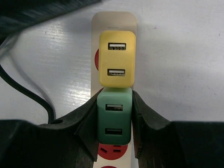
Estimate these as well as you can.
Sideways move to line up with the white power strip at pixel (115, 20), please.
Left 0.3 cm
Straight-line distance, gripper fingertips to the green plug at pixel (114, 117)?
5.1 cm
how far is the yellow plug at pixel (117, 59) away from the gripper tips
6.3 cm
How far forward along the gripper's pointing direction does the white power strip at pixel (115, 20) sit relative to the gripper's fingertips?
5.9 cm
